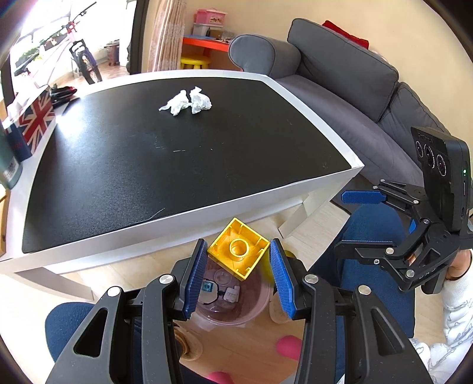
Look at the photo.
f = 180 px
Would the tissue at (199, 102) need a longer hook than the yellow toy brick at (239, 248) to pull it in to the camera? Answer in JSON.
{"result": "yes"}
Would a depth camera at this viewpoint give the yellow toy brick at (239, 248) a greater depth reading than the tissue? Answer in JSON.
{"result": "no"}
